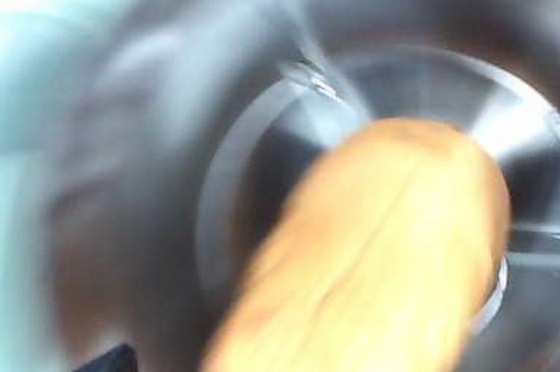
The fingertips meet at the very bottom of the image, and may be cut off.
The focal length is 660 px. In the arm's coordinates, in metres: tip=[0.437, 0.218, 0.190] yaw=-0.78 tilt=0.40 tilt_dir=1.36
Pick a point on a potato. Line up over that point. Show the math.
Potato: at (339, 340)
Where the gripper would land: (383, 343)
Offset right in the image: about -0.010 m
Offset up in the image: about 0.000 m
Image right, in the arm's axes = (cos(yaw), sin(yaw)) = (cos(-0.78), sin(-0.78)) = (0.711, -0.703)
Image up, in the arm's axes = (-sin(yaw), cos(yaw)) = (0.703, 0.711)
Move = offset right * image right + offset up * image up = -0.010 * (0.711, -0.703) + 0.000 * (0.703, 0.711) = (-0.007, 0.007) m
Target = tip + move = (0.437, 0.218) + (-0.007, 0.007) = (0.430, 0.225) m
Length of the move = sqrt((-0.007)^2 + 0.007^2) = 0.010 m
Lined up to begin with (within 0.02 m)? 0.010 < 0.02, so yes
